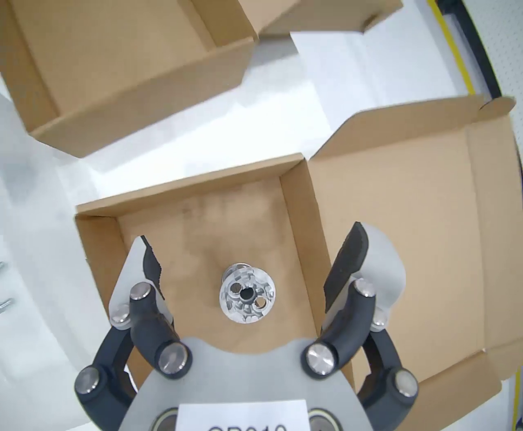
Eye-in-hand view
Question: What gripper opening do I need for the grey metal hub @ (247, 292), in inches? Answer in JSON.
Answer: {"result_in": 2.2}

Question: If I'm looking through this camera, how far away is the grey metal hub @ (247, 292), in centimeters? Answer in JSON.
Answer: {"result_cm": 19.7}

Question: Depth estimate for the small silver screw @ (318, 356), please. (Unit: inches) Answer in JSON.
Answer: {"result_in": 2.1}

